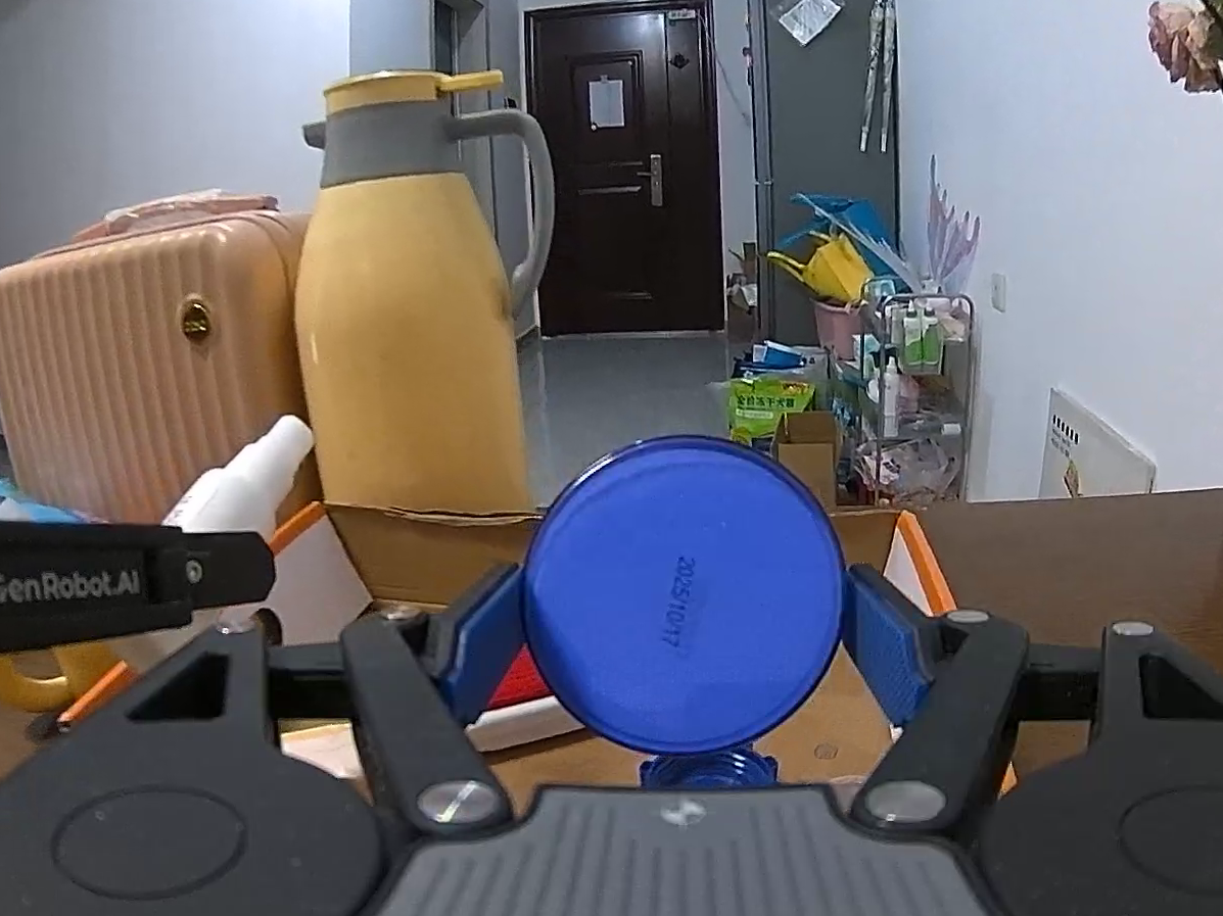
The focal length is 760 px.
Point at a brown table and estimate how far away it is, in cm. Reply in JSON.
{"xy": [1144, 583], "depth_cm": 40.2}
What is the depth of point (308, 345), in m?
0.415
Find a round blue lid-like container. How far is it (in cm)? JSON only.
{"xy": [685, 604], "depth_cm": 13.3}
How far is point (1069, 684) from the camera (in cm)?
8.5
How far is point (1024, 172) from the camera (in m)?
1.480
